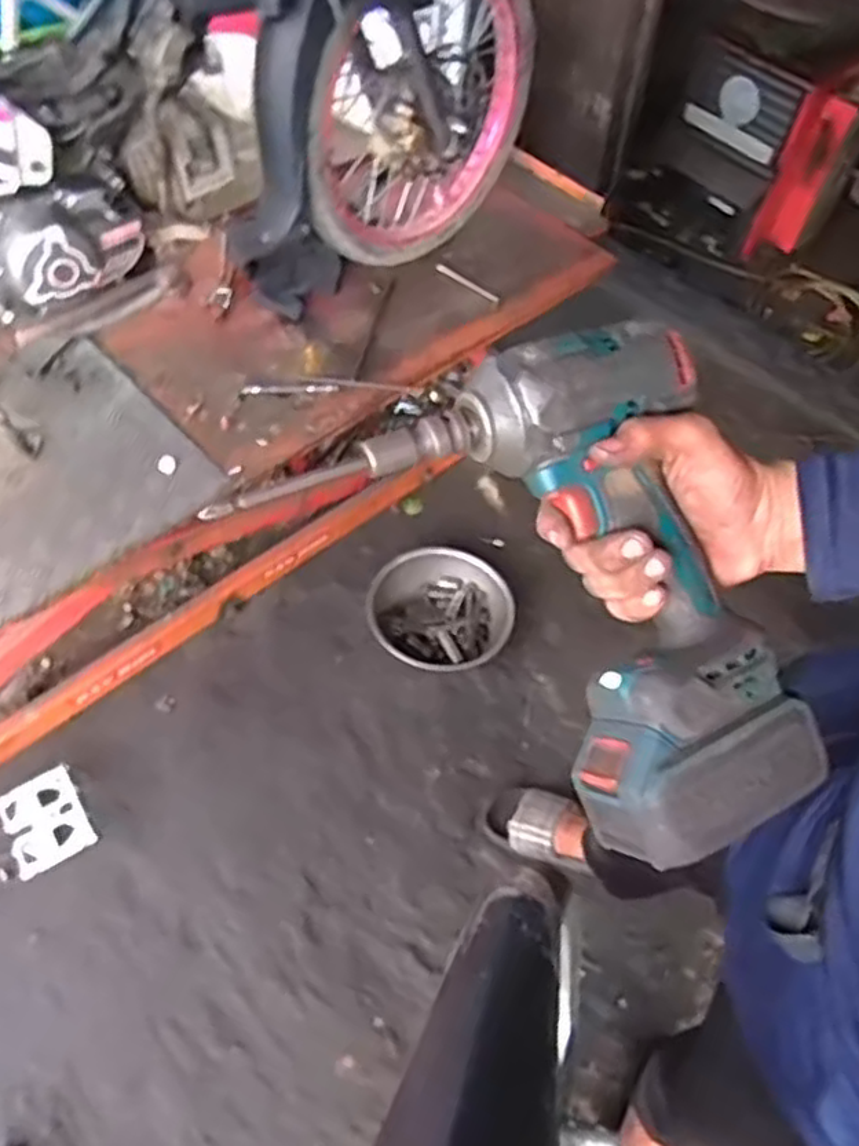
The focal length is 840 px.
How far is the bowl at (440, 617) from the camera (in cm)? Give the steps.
Opposite edges: (365, 609), (516, 609)
Actual size: about 29.1 cm
Size in pixels = 516 - 365 = 151 px
Depth = focal length * actual size / size in pixels = 840 * 29.1 / 151 = 161.9 cm
